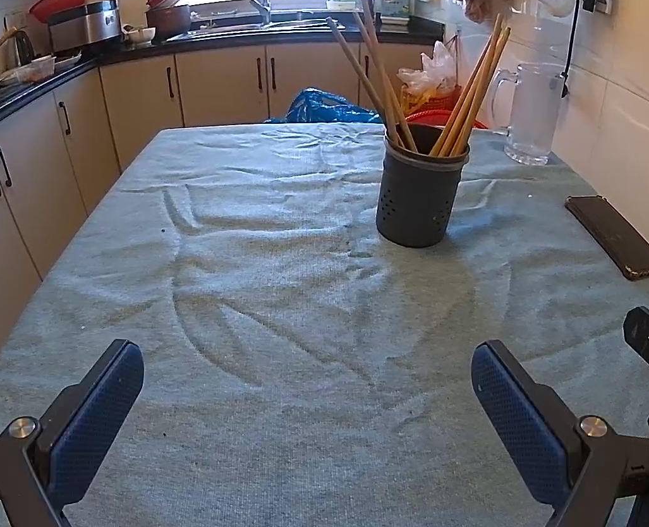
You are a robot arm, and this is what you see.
What's the difference between how far the black phone near (615,235) is and how far the cloth-covered table near (285,378) is from the camera? (in centimetres) No need to be exact. Use a full sentence.

The black phone near (615,235) sits deeper in the scene than the cloth-covered table near (285,378), by 12 cm.

How far away does the dark grey perforated utensil holder near (418,194) sit from the point where this was shot? (in centimetres) No need to be exact. Use a full sentence.

From the lens, the dark grey perforated utensil holder near (418,194) is about 34 cm away.

Compute the norm of the vector from the spot at pixel (395,176) to the black phone near (615,235). (in centimetres) No need to be exact. Use a full sentence.

Taking depth into account, the spot at pixel (395,176) and the black phone near (615,235) are 30 cm apart.

The spot at pixel (538,253) or the spot at pixel (182,483), farther from camera? Use a full sentence.

Of the spot at pixel (538,253) and the spot at pixel (182,483), the more distant from the viewpoint is the spot at pixel (538,253).

Given the spot at pixel (395,176) and the spot at pixel (313,400), return the one farther from the camera. Use a full sentence.

From the camera's viewpoint, the farther of the spot at pixel (395,176) and the spot at pixel (313,400) is the spot at pixel (395,176).

Tell me the distance from the viewpoint to the spot at pixel (218,160). (in centimetres) No need to be exact. Use a full sentence.

The spot at pixel (218,160) has a depth from the camera of 52 cm.

Need to know how much deeper the spot at pixel (404,183) is than the spot at pixel (9,440). (in centimetres) No need to be exact. Use a full sentence.

Along the optical axis, the spot at pixel (404,183) is offset behind the spot at pixel (9,440) by 28 cm.

Length of the straight line joining the dark grey perforated utensil holder near (418,194) and the spot at pixel (218,160)? (in centimetres) No need to be exact. Use a full sentence.

The distance separating the dark grey perforated utensil holder near (418,194) and the spot at pixel (218,160) is roughly 31 cm.

